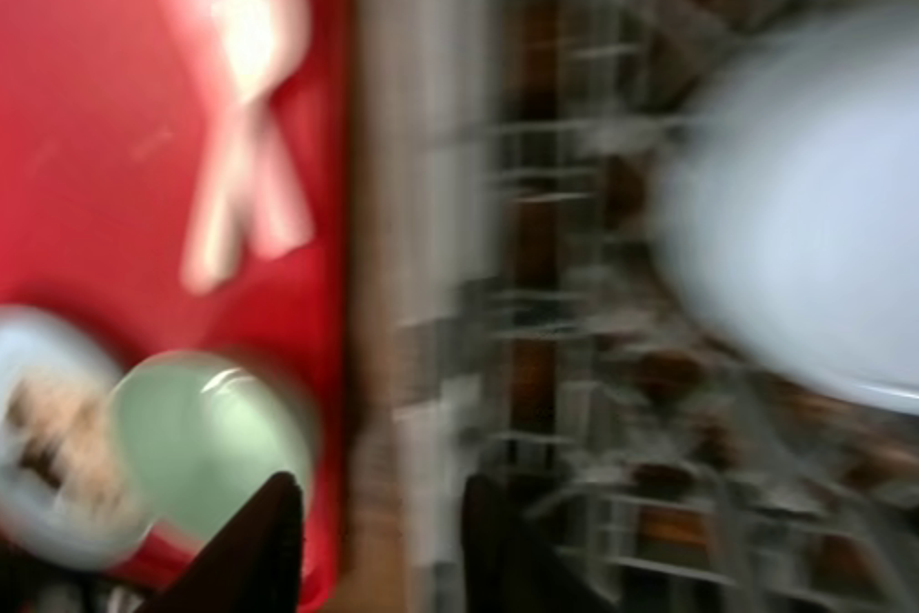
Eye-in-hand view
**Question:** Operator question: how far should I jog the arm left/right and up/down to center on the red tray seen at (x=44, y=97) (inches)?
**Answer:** left by 7.5 / up by 1.2

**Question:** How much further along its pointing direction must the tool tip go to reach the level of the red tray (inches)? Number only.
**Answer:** 10.6

